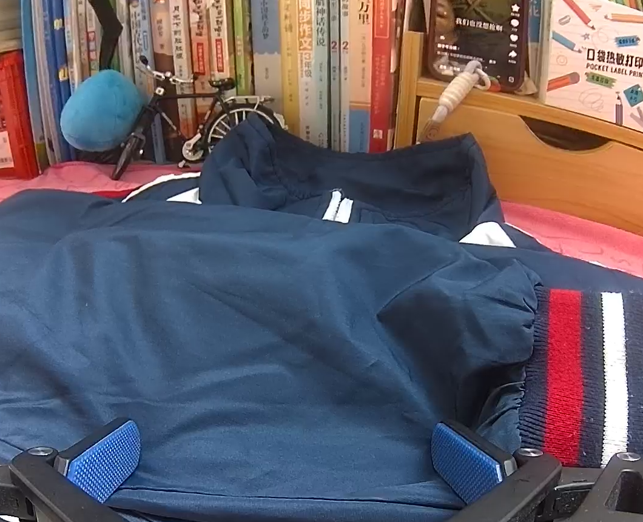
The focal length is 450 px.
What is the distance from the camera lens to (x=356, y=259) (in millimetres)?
193

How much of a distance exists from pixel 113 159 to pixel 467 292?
1.199 ft

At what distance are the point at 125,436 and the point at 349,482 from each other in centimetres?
6.2

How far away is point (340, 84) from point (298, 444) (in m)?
0.315

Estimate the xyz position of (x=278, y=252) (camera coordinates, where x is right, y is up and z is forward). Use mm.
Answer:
(-18, 4, 191)

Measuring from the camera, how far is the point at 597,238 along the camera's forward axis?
30.7cm

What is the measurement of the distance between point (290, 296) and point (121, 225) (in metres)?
0.098

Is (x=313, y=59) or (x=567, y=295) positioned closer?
(x=567, y=295)

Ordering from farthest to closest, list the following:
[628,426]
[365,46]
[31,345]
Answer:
[365,46] > [31,345] > [628,426]

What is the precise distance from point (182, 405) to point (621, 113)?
0.353m

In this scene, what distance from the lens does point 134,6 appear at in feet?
1.164

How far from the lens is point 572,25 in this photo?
26.9 centimetres

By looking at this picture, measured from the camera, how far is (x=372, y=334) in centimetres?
17.0

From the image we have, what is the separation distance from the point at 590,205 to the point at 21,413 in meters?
0.384

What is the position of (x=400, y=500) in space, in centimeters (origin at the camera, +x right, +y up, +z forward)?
(2.1, -6.0, 10.4)

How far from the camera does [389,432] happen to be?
14.4cm

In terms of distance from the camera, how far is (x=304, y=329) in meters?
0.168

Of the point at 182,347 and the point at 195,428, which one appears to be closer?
the point at 195,428

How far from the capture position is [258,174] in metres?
0.303

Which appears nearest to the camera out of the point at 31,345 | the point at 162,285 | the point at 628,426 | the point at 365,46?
the point at 628,426

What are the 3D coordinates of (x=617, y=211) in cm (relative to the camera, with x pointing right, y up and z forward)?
(23.8, 4.7, 31.3)

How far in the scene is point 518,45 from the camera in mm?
315

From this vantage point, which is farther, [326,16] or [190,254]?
[326,16]
